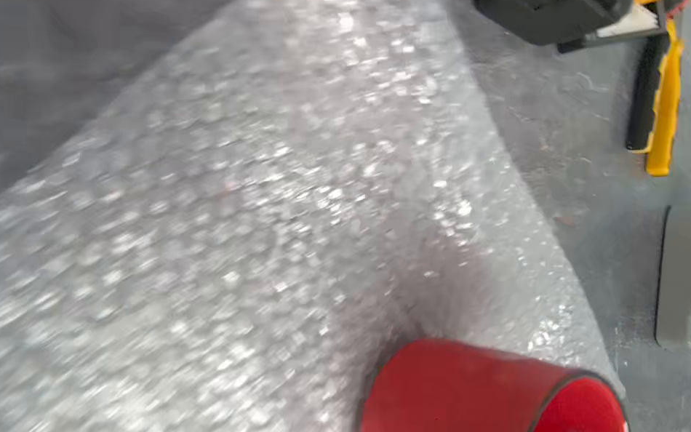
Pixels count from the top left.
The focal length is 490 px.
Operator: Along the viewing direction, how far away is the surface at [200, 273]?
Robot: 18.4 cm
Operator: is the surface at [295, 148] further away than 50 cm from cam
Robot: no
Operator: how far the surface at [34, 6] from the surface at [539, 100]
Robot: 29.2 cm
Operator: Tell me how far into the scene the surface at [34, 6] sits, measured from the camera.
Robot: 15.0 cm
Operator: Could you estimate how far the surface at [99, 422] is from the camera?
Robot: 16.3 cm
